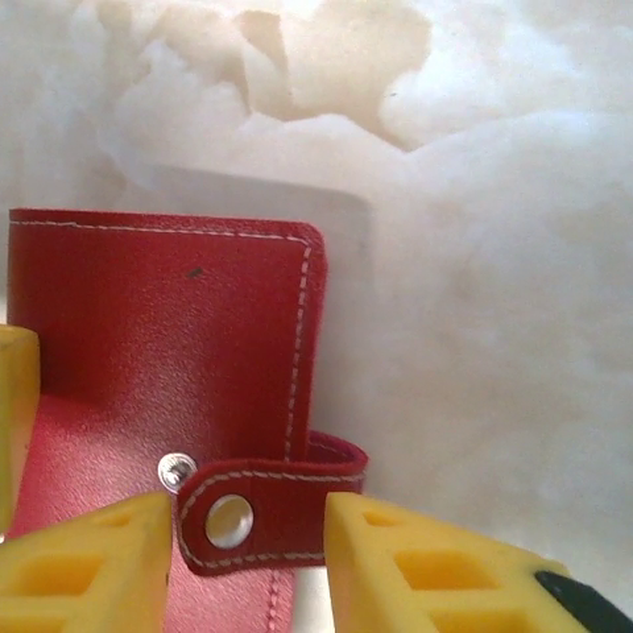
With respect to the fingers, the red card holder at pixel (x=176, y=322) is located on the left.
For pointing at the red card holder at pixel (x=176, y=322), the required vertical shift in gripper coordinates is up.
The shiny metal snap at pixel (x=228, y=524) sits 4 inches from the camera.
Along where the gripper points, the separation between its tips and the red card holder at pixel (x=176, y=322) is 1 inch.
